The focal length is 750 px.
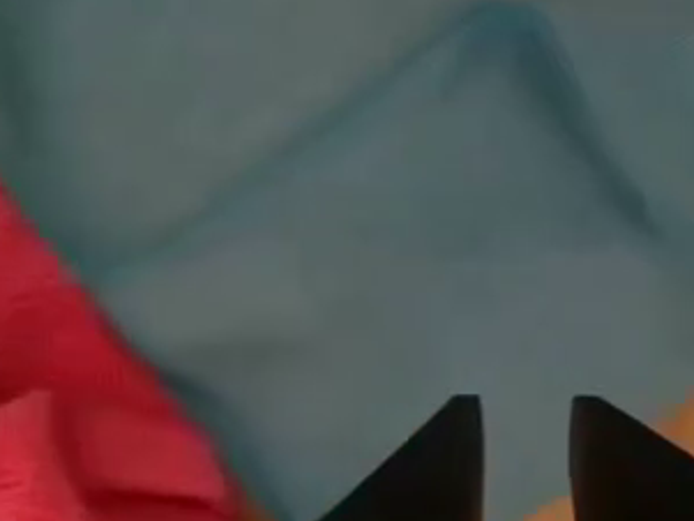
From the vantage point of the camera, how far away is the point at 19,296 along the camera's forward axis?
0.711 feet

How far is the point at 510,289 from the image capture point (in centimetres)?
22.0

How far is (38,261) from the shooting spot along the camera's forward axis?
225 mm

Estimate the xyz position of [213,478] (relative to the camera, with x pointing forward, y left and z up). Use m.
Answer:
(0.211, 0.036, -0.060)

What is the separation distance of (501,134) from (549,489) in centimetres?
10.8

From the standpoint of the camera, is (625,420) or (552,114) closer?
(625,420)

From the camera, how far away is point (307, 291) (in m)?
0.23

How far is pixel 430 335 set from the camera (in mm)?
221

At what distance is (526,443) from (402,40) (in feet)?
0.42

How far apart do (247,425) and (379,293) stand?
55 millimetres

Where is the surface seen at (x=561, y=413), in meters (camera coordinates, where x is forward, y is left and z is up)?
(0.213, -0.064, -0.046)

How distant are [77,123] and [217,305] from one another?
0.226ft

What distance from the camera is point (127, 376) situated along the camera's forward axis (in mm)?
216

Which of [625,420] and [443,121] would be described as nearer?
[625,420]

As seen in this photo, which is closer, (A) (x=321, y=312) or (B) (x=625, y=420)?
(B) (x=625, y=420)

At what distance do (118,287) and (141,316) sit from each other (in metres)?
0.01

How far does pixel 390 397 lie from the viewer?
220 mm

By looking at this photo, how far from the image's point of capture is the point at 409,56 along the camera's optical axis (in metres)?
0.23

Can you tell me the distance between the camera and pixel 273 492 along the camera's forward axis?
22.1 cm

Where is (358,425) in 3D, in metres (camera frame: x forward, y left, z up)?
(0.221, -0.004, -0.049)

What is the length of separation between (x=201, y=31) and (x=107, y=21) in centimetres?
2.8
